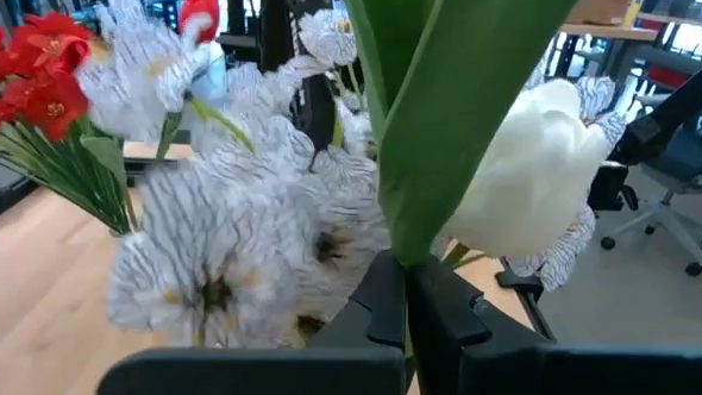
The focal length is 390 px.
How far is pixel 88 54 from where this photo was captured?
204mm

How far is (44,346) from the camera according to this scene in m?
0.394

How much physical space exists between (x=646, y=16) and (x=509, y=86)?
4248 millimetres

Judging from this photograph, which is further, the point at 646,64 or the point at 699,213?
the point at 646,64

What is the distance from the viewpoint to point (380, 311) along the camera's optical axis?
0.069 m

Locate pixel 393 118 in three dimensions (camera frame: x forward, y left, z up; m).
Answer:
(0.082, -0.009, 0.017)

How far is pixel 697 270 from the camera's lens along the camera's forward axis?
1911mm

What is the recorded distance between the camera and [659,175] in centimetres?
197.5

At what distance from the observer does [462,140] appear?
8.0cm

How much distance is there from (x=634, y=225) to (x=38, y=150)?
281.0 centimetres

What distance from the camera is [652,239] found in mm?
2197

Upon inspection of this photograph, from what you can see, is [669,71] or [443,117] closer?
[443,117]

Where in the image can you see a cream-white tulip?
(532, 173)

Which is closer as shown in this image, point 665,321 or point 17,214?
point 17,214

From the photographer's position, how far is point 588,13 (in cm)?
223.3

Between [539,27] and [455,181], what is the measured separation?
0.110 feet

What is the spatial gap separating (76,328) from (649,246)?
2.653 m

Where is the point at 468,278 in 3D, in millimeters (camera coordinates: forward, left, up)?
(523, -162, -113)
